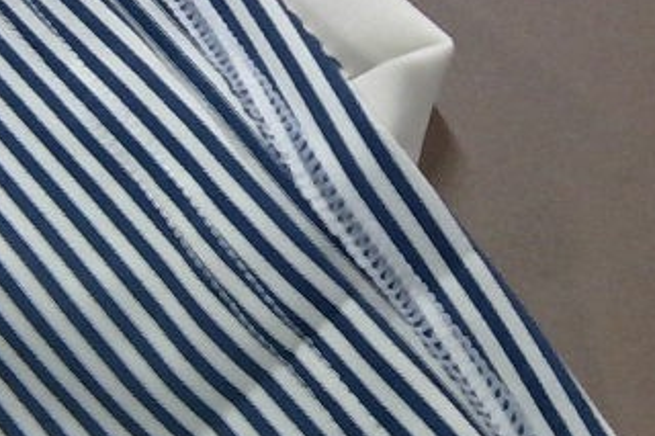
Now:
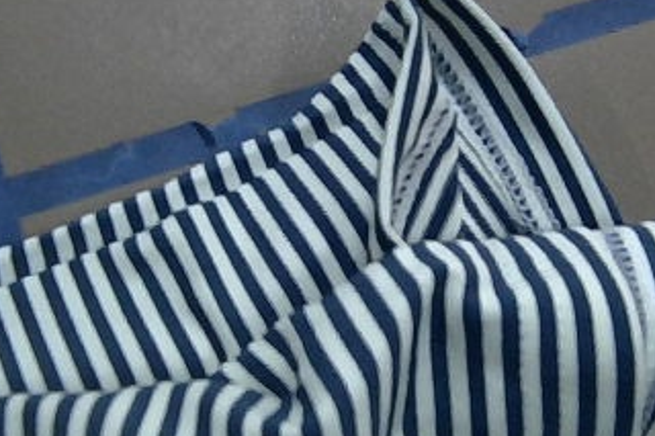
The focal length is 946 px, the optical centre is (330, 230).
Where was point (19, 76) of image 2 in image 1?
out of view
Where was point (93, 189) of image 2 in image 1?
out of view
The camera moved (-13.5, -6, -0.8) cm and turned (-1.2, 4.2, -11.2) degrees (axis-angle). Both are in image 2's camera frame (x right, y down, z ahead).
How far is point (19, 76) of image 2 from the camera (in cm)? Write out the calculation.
In image 1: out of view, so can't triangulate
Estimated depth ≈ 21.4 cm
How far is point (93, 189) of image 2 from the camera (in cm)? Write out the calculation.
In image 1: out of view, so can't triangulate
Estimated depth ≈ 20.8 cm
